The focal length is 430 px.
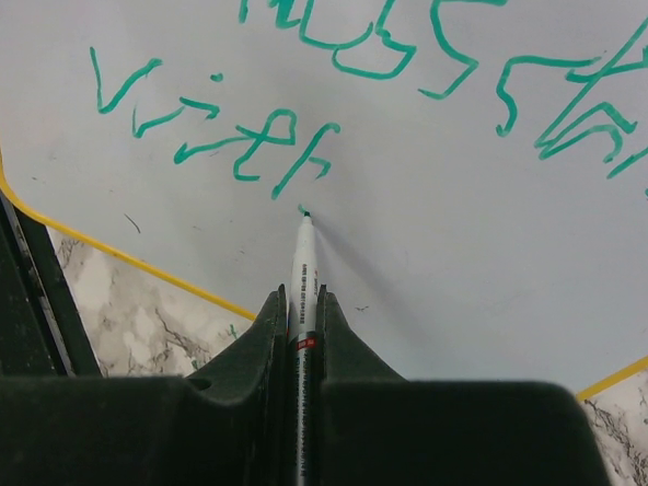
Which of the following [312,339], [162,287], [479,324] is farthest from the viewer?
[162,287]

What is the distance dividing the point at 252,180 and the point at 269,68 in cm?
5.1

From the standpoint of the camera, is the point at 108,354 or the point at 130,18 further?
the point at 108,354

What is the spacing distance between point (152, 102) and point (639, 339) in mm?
248

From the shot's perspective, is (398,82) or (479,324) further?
(479,324)

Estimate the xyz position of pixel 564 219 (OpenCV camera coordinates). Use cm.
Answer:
(9.7, -0.9, 17.2)

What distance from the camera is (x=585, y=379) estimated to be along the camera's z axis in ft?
0.74

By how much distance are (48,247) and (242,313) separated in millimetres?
192

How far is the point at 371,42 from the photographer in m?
0.15

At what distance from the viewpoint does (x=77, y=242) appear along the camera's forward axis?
0.33 m

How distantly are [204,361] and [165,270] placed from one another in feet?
0.31

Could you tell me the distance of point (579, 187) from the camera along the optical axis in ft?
0.53

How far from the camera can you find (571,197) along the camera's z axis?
166 millimetres

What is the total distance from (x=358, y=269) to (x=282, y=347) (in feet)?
0.36

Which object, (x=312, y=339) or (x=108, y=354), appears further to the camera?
(x=108, y=354)

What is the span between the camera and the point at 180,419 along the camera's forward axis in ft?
0.12

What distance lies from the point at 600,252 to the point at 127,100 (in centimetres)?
21.0

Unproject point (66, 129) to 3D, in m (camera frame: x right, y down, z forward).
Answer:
(-0.122, -0.053, 0.201)

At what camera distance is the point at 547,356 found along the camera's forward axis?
0.22m

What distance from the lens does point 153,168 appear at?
204mm

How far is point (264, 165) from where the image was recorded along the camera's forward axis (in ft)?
0.62

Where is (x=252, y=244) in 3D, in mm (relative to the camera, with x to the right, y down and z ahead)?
(-36, 1, 219)

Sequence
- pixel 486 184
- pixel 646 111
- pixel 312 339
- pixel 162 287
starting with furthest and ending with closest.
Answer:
pixel 162 287 > pixel 486 184 > pixel 646 111 > pixel 312 339
